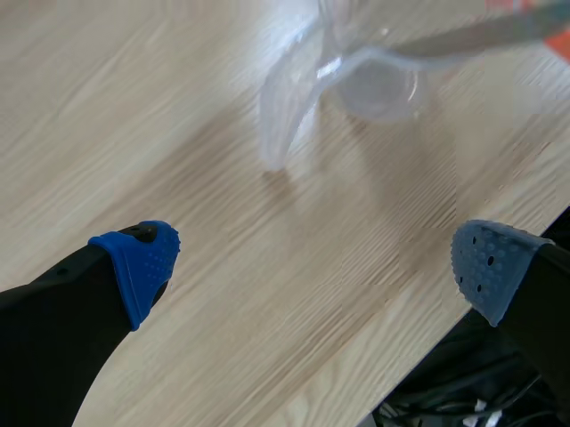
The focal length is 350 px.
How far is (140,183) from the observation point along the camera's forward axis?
0.762 feet

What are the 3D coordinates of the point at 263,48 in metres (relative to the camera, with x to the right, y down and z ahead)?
(-0.017, -0.123, 0.248)

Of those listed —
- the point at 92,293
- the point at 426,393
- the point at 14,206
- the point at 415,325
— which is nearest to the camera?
the point at 92,293

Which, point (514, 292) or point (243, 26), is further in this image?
point (243, 26)

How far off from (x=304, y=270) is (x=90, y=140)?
6.74 inches

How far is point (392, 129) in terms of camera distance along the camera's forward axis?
0.23m

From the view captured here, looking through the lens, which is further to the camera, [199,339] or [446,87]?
[446,87]

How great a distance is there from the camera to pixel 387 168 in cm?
22.8

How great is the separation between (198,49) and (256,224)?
136mm

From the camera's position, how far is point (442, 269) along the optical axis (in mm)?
214

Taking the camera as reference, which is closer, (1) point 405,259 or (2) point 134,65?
(1) point 405,259

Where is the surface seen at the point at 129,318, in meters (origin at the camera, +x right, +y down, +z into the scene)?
(-0.043, 0.027, 0.095)

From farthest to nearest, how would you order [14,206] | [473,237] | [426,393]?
[426,393], [14,206], [473,237]

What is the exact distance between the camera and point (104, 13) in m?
0.26

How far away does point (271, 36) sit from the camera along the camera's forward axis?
9.82 inches

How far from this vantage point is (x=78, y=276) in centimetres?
7.4

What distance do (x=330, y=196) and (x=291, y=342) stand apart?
9.4 centimetres

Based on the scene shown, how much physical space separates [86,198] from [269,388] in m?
0.17

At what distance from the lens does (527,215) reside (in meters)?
0.22

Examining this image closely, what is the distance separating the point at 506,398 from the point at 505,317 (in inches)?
14.74

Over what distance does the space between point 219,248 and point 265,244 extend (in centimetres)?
3.0

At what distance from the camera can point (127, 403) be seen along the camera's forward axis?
0.21 m

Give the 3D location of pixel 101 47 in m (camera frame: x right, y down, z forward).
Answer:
(-0.136, -0.127, 0.253)
